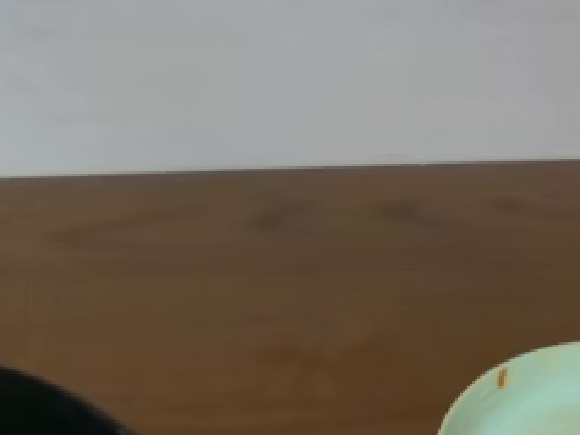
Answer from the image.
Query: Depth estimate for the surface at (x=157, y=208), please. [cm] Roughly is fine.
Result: 56 cm.
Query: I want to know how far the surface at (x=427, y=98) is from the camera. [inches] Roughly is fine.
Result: 23 in.
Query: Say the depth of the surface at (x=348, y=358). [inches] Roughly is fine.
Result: 16 in.
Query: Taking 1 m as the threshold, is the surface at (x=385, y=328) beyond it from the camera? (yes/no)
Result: No.
